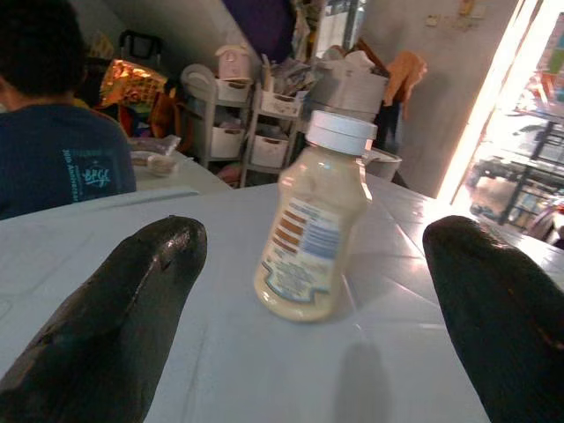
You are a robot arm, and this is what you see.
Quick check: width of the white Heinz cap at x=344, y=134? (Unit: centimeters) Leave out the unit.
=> 2.0
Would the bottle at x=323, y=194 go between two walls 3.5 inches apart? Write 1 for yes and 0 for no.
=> 1
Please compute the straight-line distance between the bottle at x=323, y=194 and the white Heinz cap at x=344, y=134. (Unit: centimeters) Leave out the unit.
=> 3.6
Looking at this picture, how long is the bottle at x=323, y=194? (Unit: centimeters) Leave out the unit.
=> 13.0
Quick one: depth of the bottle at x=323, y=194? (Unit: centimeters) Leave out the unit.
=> 20.9
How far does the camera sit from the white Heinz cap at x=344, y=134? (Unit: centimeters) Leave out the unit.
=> 20.3
